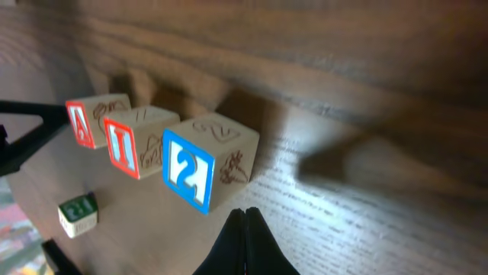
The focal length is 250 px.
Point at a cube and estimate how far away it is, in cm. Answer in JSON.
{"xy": [136, 126], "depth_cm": 12.3}
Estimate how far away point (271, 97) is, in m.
0.102
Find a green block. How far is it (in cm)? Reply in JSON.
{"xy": [80, 206], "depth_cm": 27.8}
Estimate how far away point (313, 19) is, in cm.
8.4
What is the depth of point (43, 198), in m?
0.460
